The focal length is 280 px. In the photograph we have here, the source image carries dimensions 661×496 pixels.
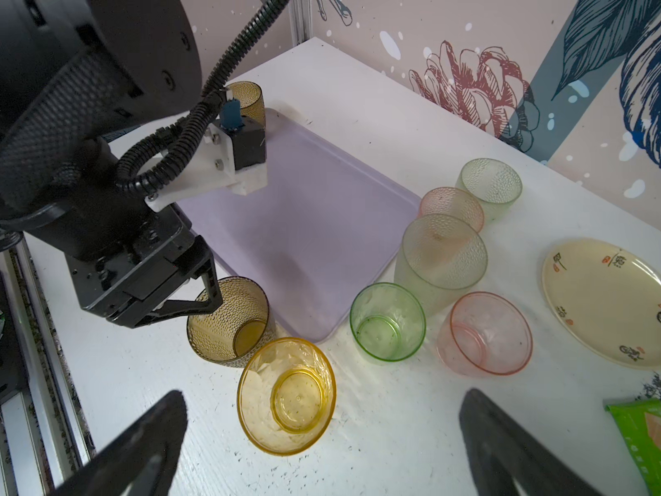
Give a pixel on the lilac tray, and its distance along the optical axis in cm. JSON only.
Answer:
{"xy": [305, 224], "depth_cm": 42.2}

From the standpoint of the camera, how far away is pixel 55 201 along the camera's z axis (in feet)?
0.414

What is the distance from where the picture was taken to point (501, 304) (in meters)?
0.283

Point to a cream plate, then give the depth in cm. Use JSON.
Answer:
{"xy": [615, 304], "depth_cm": 35.3}

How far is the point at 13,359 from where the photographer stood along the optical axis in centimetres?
32.8

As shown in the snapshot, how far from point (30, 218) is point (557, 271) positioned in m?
0.502

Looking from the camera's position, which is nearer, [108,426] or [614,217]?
[108,426]

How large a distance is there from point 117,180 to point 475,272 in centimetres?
28.2

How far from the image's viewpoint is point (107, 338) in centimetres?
34.8

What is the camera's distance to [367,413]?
0.307 m

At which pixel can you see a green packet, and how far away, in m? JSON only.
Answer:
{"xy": [655, 447], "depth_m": 0.272}

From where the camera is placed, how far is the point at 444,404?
309 mm

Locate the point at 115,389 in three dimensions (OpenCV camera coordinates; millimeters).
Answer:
(-251, 154, 320)

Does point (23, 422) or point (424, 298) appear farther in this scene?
point (23, 422)

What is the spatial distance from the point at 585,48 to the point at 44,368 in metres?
0.805

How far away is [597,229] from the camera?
16.06 inches

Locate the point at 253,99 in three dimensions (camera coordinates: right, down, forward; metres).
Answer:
(-0.133, -0.239, 0.472)

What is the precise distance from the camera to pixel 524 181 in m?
0.453

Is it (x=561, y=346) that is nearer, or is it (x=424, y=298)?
(x=424, y=298)

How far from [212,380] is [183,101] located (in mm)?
304
